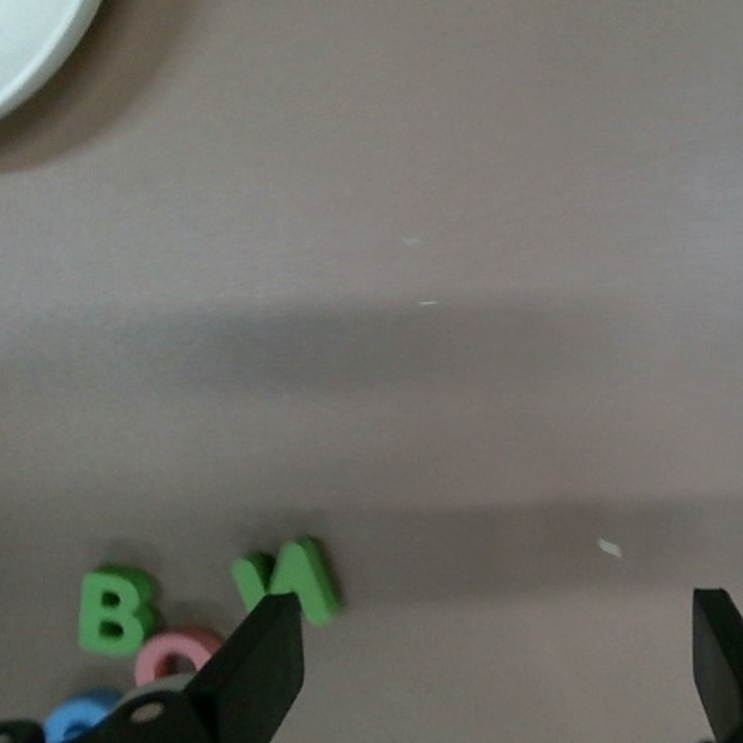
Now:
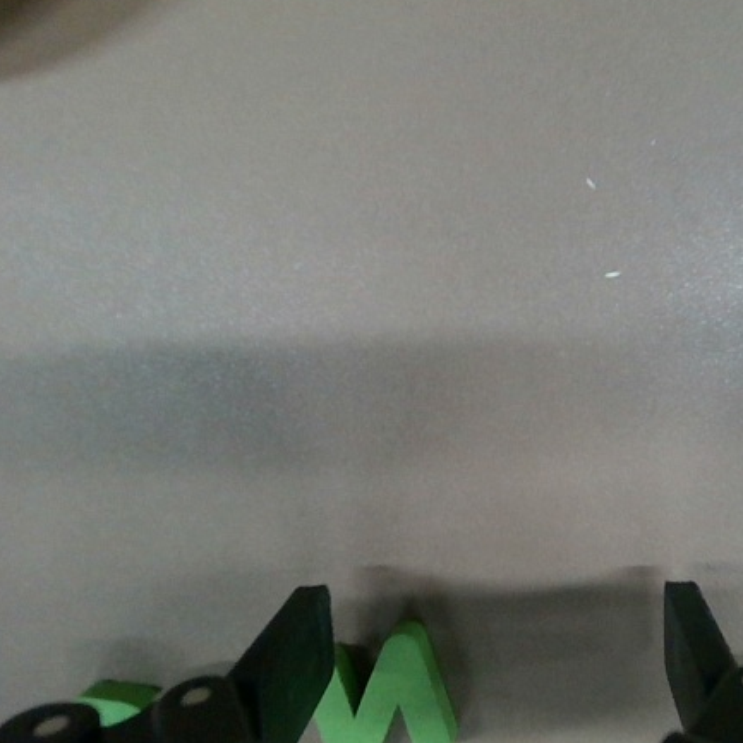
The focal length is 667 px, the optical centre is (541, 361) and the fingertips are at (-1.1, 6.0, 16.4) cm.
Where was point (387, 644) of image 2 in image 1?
[287, 551]
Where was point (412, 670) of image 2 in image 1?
[303, 568]
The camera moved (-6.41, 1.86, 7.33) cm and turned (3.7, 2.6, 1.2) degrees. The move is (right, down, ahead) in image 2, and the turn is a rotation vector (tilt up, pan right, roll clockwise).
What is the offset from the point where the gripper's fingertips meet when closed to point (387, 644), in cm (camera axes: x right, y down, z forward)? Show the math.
Match in image 1: (287, 551)
Lens distortion: small
Without the rotation = (287, 551) rotated by (-3.7, -2.6, -1.2) degrees = (250, 608)
Disparity in x = 250 - 387 = -137 px
Pixels from centre = 250 - 541 = -291 px
Depth = (focal length * move right - pixels from centre * move ahead) / disparity = (667 * (-6.41) - (-291) * 7.33) / (-137) = (-4275.47 - (-2133.03)) / (-137) = -2142.44 / (-137) = 15.6 cm
Right of the camera = (x - centre x) * depth / focal length = (387 - 541) * 15.6 / 667 = -3.6 cm
Down from the camera = (y - centre y) * depth / focal length = (644 - 361) * 15.6 / 667 = 6.6 cm
Offset = (right, down, depth) - fingertips = (-3.6, 6.6, 15.6) - (-1.1, 6.0, 16.4) = (-2.5, 0.6, -0.8) cm
Is that point where the fingertips would close? maybe
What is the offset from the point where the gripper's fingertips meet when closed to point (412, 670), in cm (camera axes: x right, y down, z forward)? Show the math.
Match in image 1: (303, 568)
Lens distortion: small
Without the rotation = (303, 568) rotated by (-3.7, -2.6, -1.2) degrees = (267, 626)
Disparity in x = 267 - 412 = -145 px
Pixels from centre = 267 - 541 = -274 px
Depth = (focal length * move right - pixels from centre * move ahead) / disparity = (667 * (-6.41) - (-274) * 7.33) / (-145) = (-4275.47 - (-2008.42)) / (-145) = -2267.05 / (-145) = 15.6 cm
Right of the camera = (x - centre x) * depth / focal length = (412 - 541) * 15.6 / 667 = -3.0 cm
Down from the camera = (y - centre y) * depth / focal length = (670 - 361) * 15.6 / 667 = 7.2 cm
Offset = (right, down, depth) - fingertips = (-3.0, 7.2, 15.6) - (-1.1, 6.0, 16.4) = (-1.9, 1.2, -0.8) cm
Is that point where the fingertips would close? maybe
